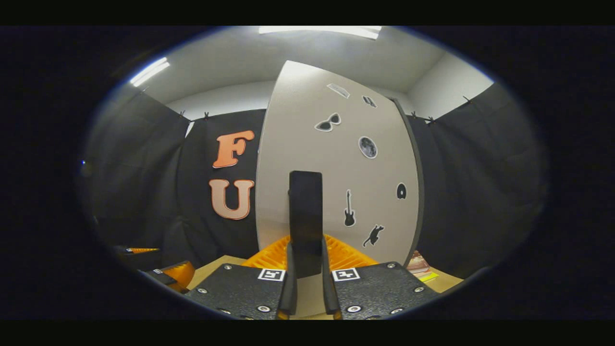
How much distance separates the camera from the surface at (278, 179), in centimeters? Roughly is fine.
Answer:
15cm.
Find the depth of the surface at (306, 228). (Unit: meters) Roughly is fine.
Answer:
0.13m.
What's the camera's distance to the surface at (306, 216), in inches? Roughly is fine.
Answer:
5in.
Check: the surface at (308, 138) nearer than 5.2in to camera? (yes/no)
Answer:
No.
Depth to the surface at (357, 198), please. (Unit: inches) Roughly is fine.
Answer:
7in.
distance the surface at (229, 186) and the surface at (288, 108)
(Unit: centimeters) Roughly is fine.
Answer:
55cm.
